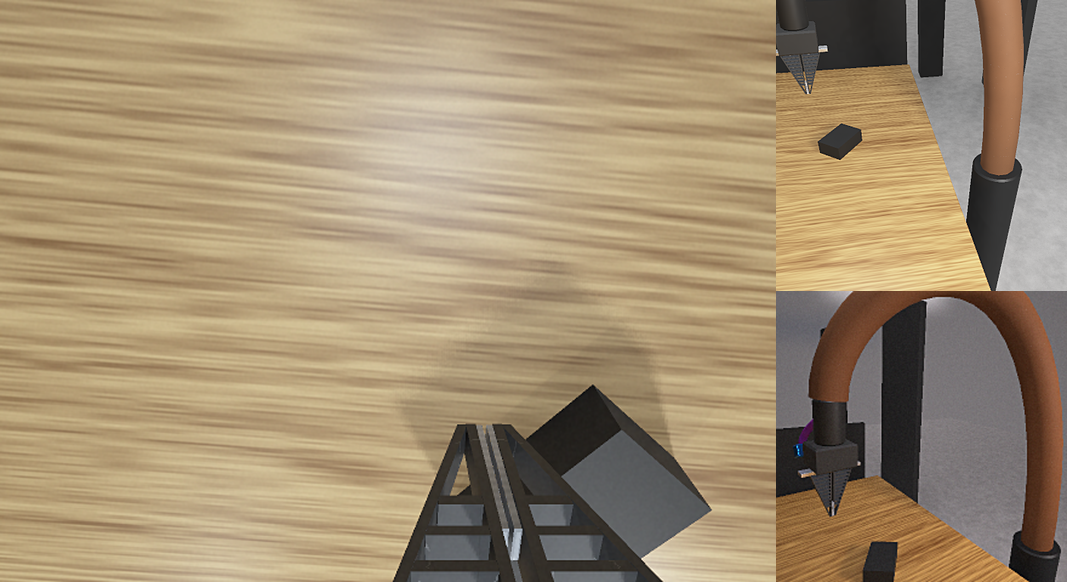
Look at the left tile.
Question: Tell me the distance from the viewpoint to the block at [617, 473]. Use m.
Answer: I'd say 0.189m.

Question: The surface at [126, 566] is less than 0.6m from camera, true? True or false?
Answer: True

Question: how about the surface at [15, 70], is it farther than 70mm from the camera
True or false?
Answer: True

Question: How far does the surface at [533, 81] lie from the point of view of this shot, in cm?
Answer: 16.8cm, roughly.

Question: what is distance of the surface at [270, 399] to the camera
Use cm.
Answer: About 21.1cm.

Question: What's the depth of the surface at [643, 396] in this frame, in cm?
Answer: The camera is 21.0cm from the surface at [643, 396].

